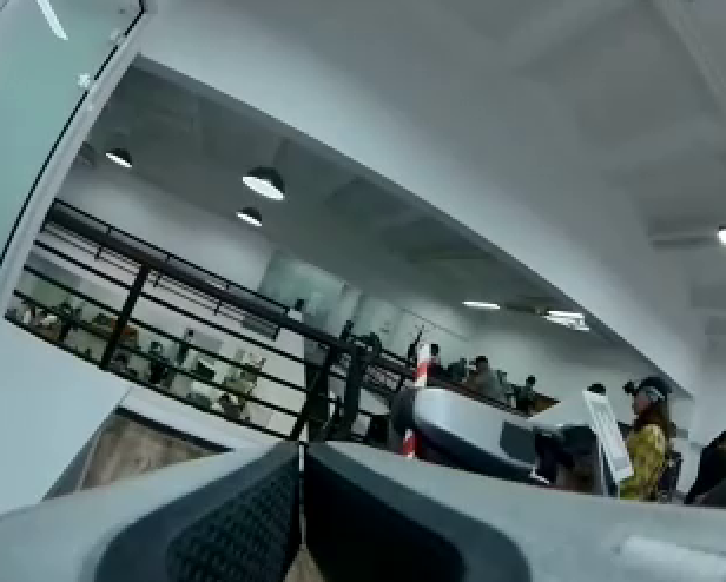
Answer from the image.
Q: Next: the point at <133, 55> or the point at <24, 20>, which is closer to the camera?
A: The point at <24, 20>
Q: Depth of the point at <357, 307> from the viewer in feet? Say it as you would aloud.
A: Sixteen feet
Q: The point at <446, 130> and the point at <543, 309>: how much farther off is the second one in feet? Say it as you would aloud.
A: Seven feet
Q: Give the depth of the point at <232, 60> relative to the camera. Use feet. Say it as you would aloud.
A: Six feet
